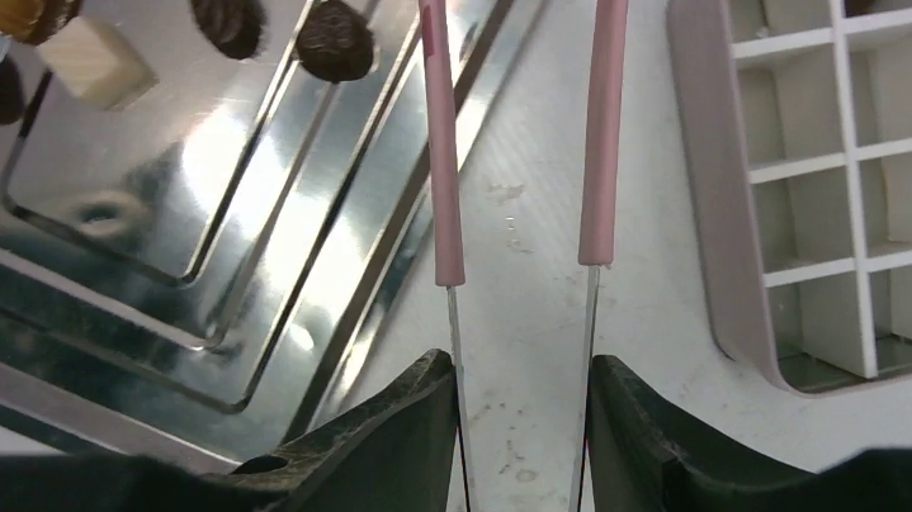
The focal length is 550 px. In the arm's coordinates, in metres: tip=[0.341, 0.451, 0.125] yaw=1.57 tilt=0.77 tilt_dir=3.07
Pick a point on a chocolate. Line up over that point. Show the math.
Chocolate: pixel (335, 41)
Spot straight below the gripper: (508, 308)
Error right in the picture ~ -0.070 m
Error up in the picture ~ 0.113 m
Picture right, in the arm's axes = (cos(yaw), sin(yaw)) = (cos(1.57), sin(1.57)) = (0.001, 1.000)
Picture up, in the arm's axes = (-sin(yaw), cos(yaw)) = (-1.000, 0.001)
Move = error right * picture right + error up * picture up = -0.070 * (0.001, 1.000) + 0.113 * (-1.000, 0.001) = (-0.113, -0.070) m
Goal = tip + move = (0.341, 0.451) + (-0.113, -0.070) = (0.228, 0.381) m
Length of the move = sqrt((-0.113)**2 + (-0.070)**2) = 0.133 m
Already lined up (within 0.02 m)? 0.133 >= 0.02, so no
